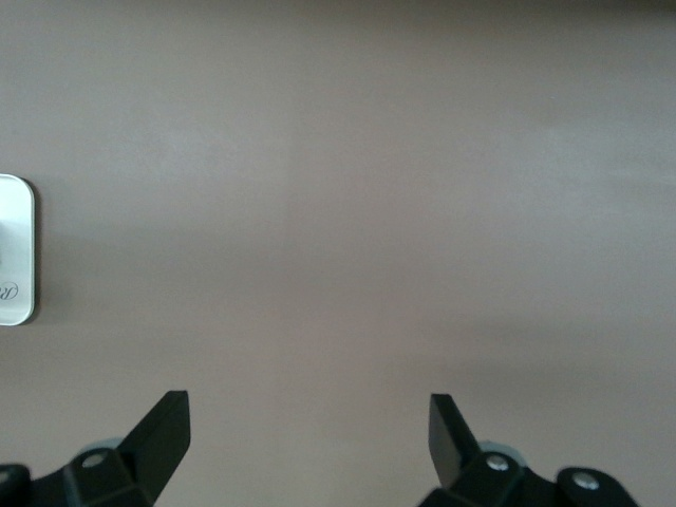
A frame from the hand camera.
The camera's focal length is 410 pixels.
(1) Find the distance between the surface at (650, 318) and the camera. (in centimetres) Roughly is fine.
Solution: 59 centimeters
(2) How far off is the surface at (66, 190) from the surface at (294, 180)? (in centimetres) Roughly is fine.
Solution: 33 centimeters
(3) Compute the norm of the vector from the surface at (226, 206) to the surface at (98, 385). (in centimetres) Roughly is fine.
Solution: 34 centimeters
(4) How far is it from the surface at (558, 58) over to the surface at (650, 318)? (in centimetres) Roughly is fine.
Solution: 40 centimeters
